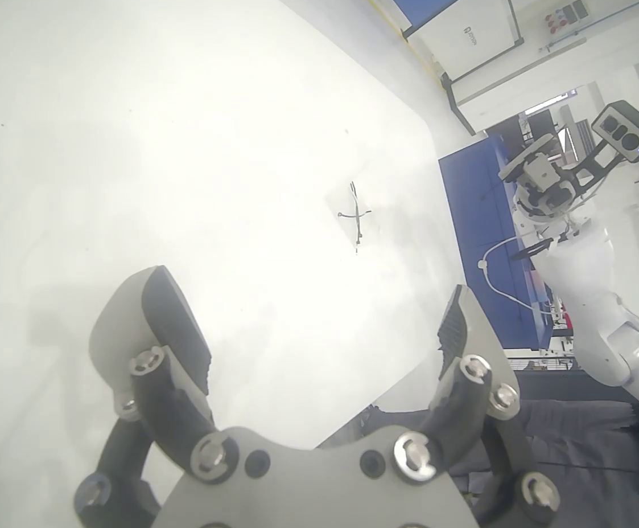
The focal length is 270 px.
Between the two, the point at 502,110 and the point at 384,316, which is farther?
the point at 502,110

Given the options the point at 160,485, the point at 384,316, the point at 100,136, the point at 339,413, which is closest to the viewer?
the point at 160,485

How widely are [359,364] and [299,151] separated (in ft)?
0.954

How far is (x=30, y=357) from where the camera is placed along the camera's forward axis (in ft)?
0.469

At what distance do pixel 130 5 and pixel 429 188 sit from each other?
0.654 meters

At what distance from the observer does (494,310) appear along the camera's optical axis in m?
0.768

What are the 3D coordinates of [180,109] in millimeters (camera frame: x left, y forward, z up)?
(127, 248, 142)

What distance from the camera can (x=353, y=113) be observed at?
1.586 feet

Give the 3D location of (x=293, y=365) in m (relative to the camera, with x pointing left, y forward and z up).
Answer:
(0.027, 0.278, -0.106)

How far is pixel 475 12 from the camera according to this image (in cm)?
306.3

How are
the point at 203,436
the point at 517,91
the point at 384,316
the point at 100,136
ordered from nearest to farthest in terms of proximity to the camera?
the point at 203,436, the point at 100,136, the point at 384,316, the point at 517,91

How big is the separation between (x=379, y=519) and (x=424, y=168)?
0.767 meters

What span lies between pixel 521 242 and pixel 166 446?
0.924 meters

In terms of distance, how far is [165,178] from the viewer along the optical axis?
22.5 cm

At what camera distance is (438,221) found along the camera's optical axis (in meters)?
0.705

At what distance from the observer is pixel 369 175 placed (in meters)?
0.482

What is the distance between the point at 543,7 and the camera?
3.306 metres

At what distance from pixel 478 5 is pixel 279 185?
435.1 centimetres

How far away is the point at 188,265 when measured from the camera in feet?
0.732

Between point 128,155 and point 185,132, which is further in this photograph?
point 185,132

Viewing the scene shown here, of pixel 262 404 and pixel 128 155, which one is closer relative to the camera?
pixel 128 155

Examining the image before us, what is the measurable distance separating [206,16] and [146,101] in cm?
15.0

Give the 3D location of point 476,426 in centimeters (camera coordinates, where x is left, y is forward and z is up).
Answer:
(-4.2, 6.8, -4.3)
